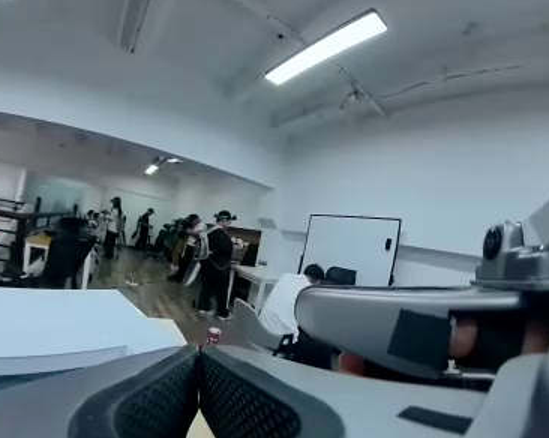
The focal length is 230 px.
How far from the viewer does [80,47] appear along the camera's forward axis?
1.73 m

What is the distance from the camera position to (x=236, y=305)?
5.269 ft

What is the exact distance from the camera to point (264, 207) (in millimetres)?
3925

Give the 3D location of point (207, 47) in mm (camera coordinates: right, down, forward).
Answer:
(-679, -2182, 2416)

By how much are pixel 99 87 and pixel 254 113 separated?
7.577 feet

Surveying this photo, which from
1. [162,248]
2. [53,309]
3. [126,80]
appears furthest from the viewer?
[162,248]

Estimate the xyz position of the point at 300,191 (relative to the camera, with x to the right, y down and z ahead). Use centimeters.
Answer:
(40.5, -42.3, 359.1)

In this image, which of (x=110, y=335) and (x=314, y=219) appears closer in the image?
(x=110, y=335)

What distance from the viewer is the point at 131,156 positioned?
4.03 meters

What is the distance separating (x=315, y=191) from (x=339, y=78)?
151.5cm

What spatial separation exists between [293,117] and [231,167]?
4.066ft

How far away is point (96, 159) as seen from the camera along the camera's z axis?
353.3 cm

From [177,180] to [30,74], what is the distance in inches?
138.79

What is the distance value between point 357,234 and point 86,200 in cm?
478.1

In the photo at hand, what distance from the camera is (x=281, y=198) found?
3847mm

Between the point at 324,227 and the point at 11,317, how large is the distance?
10.214 feet

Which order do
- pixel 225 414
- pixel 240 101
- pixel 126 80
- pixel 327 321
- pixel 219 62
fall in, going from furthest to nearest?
pixel 240 101 > pixel 219 62 > pixel 126 80 > pixel 327 321 > pixel 225 414

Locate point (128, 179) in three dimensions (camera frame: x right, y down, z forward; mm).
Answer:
(-2974, -900, 4012)

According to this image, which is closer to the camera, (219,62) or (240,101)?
(219,62)

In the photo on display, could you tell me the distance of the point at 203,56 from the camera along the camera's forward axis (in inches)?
101.07

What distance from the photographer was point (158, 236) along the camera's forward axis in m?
4.49

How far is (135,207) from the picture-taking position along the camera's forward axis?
4131 millimetres

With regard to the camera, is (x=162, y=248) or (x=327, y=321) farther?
(x=162, y=248)
